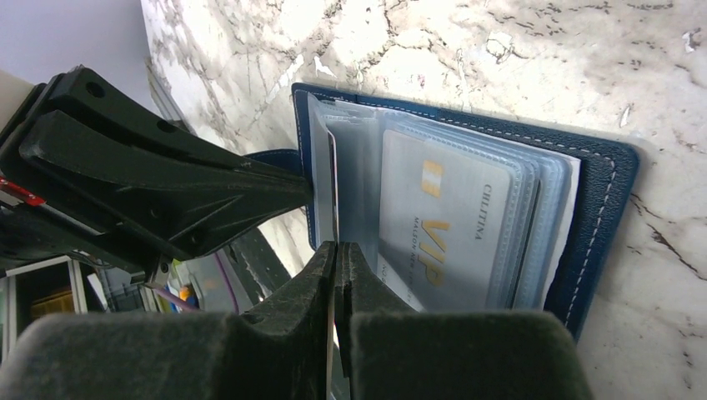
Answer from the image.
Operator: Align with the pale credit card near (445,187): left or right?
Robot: right
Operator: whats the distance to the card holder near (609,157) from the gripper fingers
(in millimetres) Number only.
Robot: 97
